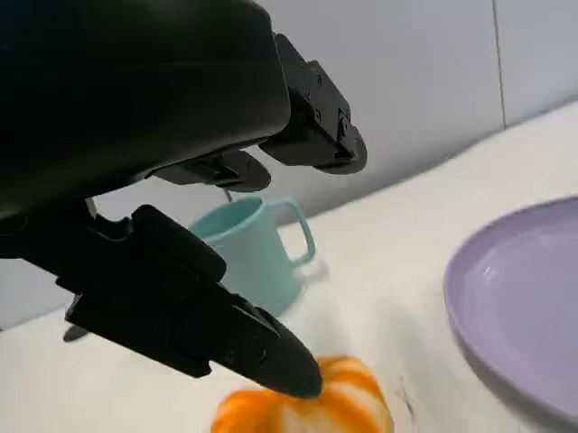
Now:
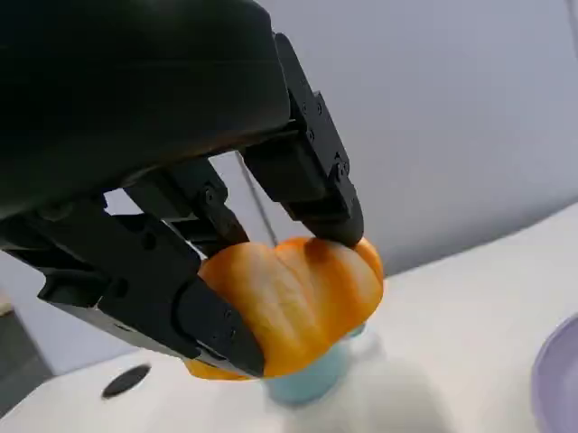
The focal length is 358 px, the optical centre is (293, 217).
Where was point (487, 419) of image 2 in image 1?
[413, 315]
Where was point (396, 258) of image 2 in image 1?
[336, 193]
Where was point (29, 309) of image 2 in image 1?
out of view
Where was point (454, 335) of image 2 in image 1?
[388, 255]
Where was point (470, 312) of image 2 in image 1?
[401, 236]
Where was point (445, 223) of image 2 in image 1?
[379, 159]
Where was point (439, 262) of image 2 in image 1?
[374, 194]
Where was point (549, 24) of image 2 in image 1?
out of view
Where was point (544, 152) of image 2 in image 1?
[463, 94]
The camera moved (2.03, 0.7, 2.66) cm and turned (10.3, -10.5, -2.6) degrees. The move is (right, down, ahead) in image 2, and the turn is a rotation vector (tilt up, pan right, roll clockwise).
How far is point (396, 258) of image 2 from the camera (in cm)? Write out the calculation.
In image 1: (336, 193)
Lens distortion: small
Corrected for the turn = (336, 193) rotated by (-10.3, 10.5, 2.6) degrees = (405, 262)
Shift in x = 405 − 396 = 9 px, too small to triangulate
Depth by eye ≈ 48.7 cm
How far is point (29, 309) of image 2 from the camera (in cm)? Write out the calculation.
In image 1: out of view, so can't triangulate
Depth by eye ≈ 56.2 cm
